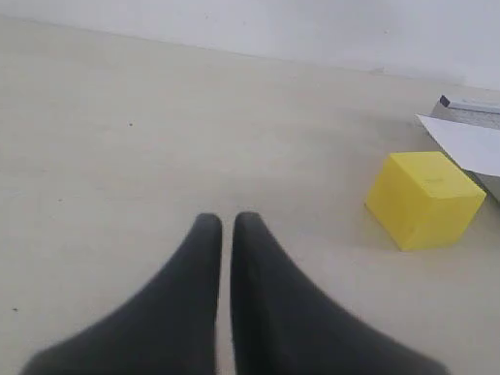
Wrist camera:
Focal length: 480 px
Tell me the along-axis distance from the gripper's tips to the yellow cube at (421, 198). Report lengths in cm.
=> ~24.5 cm
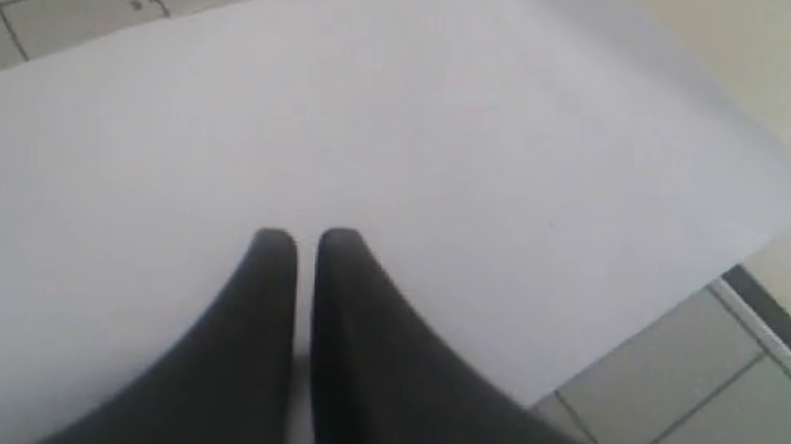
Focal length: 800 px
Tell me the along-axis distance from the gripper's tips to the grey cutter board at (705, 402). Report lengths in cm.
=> ~1.3 cm
